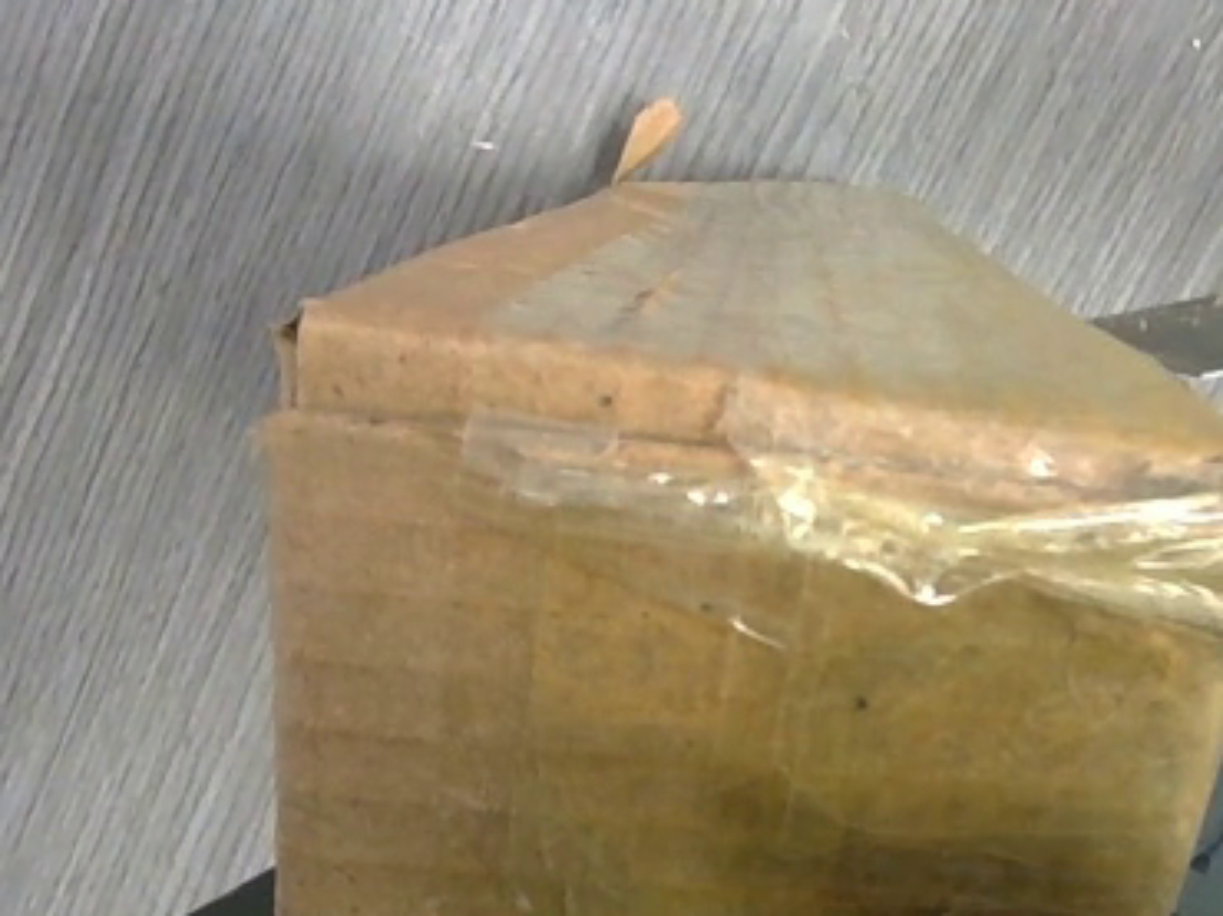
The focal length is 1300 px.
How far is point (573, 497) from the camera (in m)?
0.065
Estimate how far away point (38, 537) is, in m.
0.228
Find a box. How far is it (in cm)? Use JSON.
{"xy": [768, 603], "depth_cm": 6.7}
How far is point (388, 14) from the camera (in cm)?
21.5
